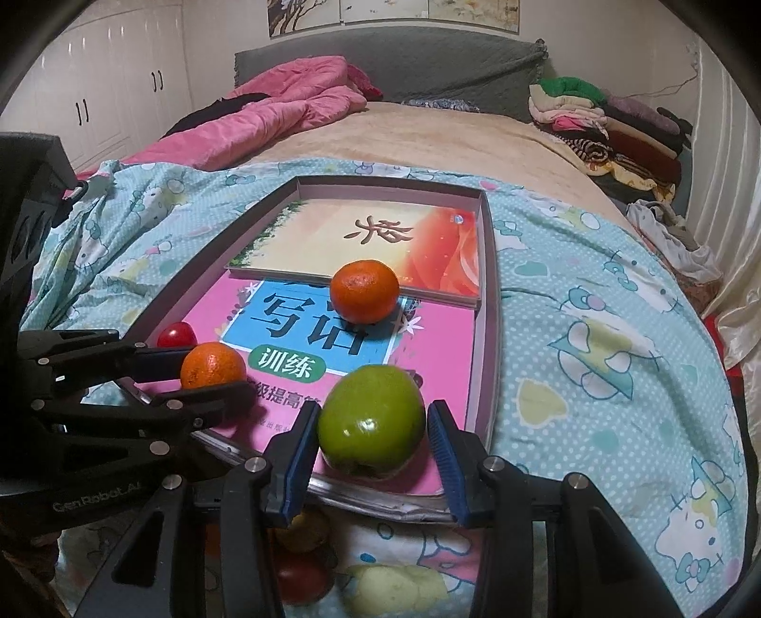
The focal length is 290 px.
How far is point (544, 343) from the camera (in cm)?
16.6
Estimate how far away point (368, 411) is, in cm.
10.2
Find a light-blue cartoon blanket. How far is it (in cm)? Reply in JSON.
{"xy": [617, 391], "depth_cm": 14.1}
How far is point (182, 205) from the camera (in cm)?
36.2
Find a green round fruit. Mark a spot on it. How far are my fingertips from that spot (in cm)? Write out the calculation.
Where the fingertips would meet: at (379, 413), depth ≈ 12.9 cm
Green round fruit: at (371, 426), depth ≈ 9.8 cm
Ahead = object depth - fingertip depth = 9.8 - 12.9 = -3.1 cm
Right of the fingertips ≈ -0.3 cm
Down from the fingertips ≈ -0.4 cm
Distance = √(ahead² + right² + down²) = √((-3.1)² + (-0.3)² + (-0.4)²) = 3.1 cm
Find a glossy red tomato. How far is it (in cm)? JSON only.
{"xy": [178, 335], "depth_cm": 15.2}
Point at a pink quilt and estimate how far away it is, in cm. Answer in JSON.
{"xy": [313, 93], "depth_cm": 103.8}
